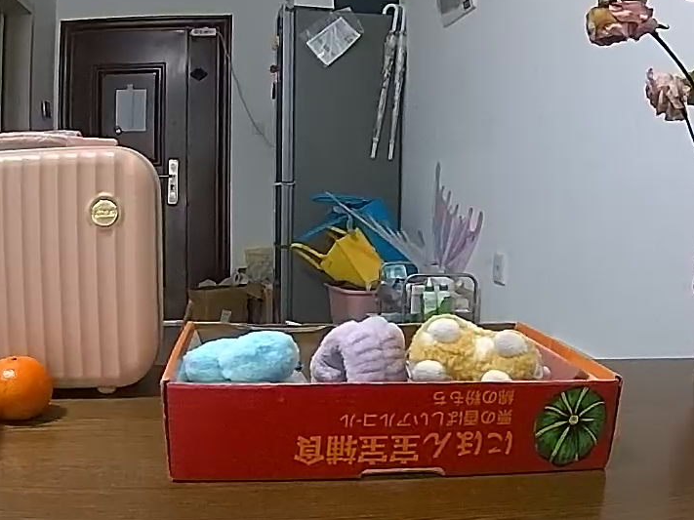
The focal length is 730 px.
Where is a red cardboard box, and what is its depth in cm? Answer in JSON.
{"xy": [391, 433], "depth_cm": 49.4}
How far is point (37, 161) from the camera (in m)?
0.631
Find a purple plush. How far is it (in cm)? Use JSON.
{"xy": [359, 353], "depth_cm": 55.2}
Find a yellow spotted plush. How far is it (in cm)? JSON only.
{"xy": [475, 348], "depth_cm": 52.3}
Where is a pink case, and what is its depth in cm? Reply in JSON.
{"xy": [11, 271], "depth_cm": 65.0}
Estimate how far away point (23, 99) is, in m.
3.893
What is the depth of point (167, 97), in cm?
473.4
